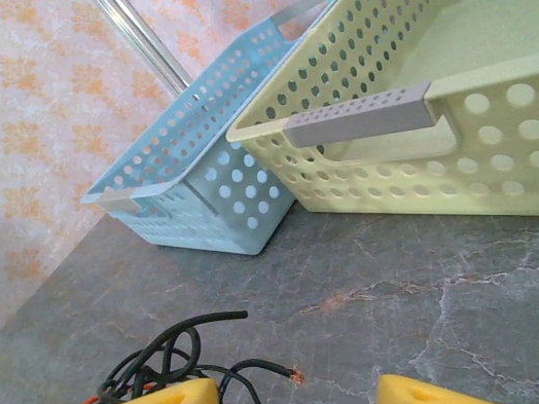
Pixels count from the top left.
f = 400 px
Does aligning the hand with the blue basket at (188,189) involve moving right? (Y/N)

N.

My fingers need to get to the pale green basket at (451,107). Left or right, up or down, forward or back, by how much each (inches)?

right by 2.2, up by 2.1, forward by 3.3

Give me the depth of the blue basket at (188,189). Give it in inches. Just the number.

9.7

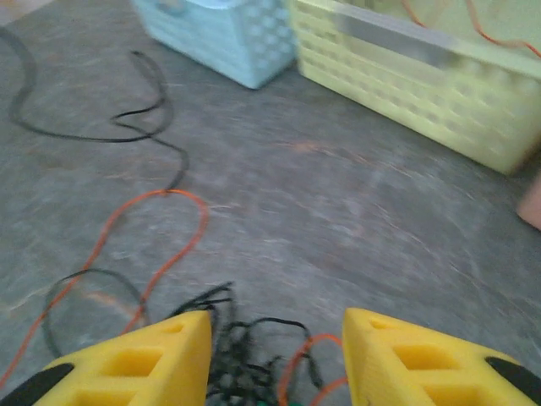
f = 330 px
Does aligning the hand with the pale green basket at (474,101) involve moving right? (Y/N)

Y.

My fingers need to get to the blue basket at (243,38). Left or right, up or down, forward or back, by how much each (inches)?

left by 1.0, up by 2.9, forward by 8.9

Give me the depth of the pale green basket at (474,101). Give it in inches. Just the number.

7.6

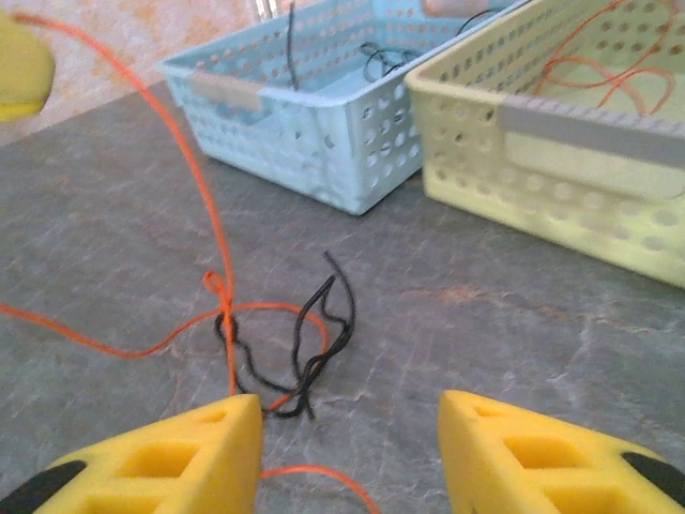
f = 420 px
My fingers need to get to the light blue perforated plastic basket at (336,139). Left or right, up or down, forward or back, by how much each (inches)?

left by 0.2, up by 1.0, forward by 6.8

